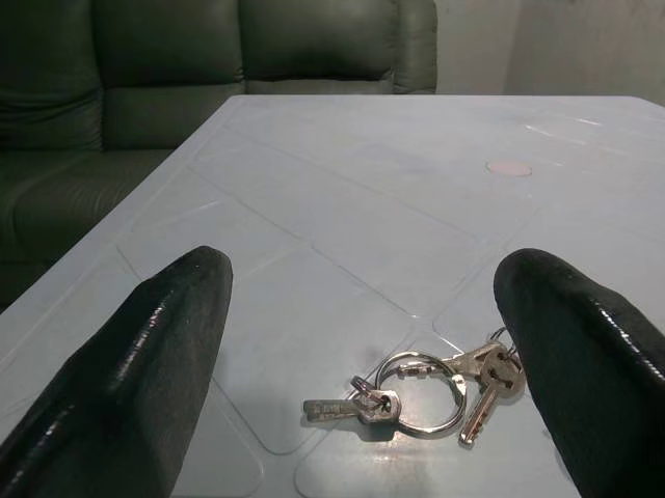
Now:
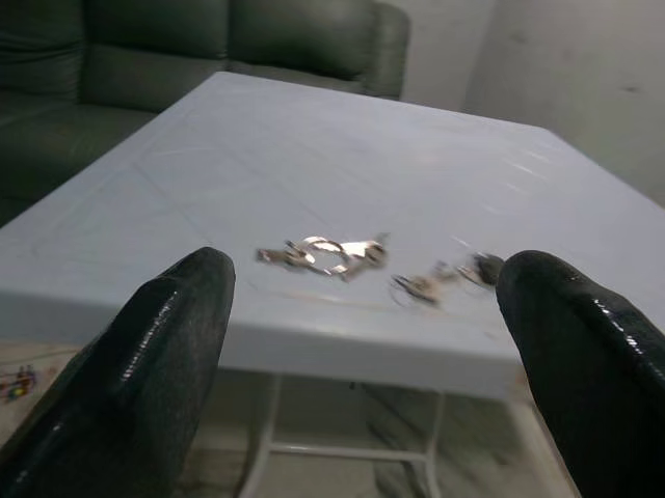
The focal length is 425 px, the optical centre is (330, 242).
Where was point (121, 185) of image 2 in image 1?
[97, 292]
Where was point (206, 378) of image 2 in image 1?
on the gripper
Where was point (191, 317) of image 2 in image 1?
on the gripper
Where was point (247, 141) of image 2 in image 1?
[272, 184]
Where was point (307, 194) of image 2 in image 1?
[363, 258]
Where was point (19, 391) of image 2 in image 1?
hidden
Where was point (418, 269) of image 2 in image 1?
hidden
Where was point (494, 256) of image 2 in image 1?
out of view
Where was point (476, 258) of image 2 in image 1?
hidden
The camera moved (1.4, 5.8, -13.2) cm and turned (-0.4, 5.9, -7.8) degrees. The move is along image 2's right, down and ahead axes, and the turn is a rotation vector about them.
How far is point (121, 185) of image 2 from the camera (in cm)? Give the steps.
Same point in image 1: (97, 292)
Lens distortion: small
Without the rotation = (97, 292) rotated by (0.4, -5.9, 7.8) degrees = (32, 255)
Shift in x = 32 - 121 = -89 px
Pixels from centre = 32 - 330 = -298 px
Depth = (focal length * move right - pixels from centre * move ahead) / shift = (425 * 1.4 - (-298) * (-13.2)) / (-89) = (595 - 3933.6) / (-89) = -3338.6 / (-89) = 37.5 cm
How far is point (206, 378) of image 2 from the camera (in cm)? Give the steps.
Same point in image 1: it moves with the camera, so can't triangulate
Estimated depth: about 8.4 cm
